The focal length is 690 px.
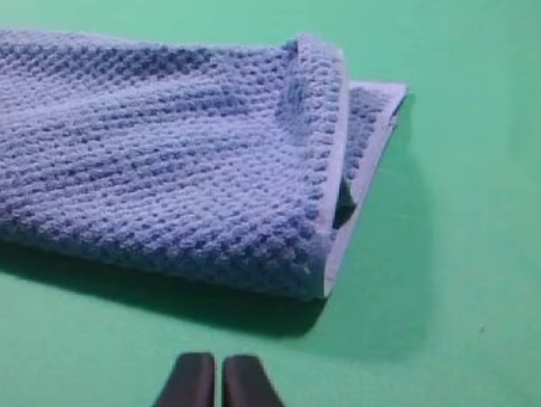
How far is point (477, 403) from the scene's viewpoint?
0.888 ft

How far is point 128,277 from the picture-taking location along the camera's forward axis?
32.9 cm

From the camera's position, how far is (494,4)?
561 mm

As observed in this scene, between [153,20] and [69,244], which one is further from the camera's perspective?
[153,20]

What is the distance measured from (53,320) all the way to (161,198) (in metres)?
0.078

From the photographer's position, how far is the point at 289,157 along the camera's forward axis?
353 mm

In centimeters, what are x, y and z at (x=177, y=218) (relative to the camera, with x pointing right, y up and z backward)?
(-4.3, -0.7, -32.1)

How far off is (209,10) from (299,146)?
0.902ft

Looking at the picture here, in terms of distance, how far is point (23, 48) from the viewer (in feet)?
1.505

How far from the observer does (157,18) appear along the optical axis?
0.578 metres

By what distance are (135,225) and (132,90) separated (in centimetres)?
11.8

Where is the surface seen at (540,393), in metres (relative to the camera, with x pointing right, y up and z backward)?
(0.101, -0.072, -0.274)

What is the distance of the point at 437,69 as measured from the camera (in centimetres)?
48.2

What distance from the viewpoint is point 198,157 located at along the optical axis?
0.360 meters

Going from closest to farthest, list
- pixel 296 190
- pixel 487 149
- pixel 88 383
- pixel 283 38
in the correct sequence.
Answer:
pixel 88 383, pixel 296 190, pixel 487 149, pixel 283 38

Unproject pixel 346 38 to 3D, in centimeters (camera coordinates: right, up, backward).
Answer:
(5.7, 12.3, -52.6)

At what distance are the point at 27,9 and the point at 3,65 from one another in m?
0.173

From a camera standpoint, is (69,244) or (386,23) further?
(386,23)

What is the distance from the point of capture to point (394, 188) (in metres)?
0.378

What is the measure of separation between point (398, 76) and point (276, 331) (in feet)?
0.785

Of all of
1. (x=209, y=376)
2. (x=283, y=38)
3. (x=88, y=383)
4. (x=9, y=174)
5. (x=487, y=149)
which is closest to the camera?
(x=209, y=376)

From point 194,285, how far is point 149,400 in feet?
0.214

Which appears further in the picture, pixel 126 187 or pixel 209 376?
pixel 126 187
